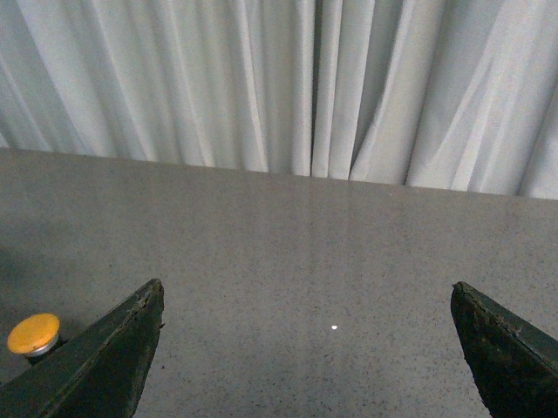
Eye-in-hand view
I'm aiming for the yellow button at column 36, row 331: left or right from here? left
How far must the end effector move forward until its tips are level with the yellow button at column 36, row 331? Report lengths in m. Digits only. 0.124
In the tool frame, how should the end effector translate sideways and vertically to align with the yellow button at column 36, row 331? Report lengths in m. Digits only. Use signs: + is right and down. [-0.213, 0.162]
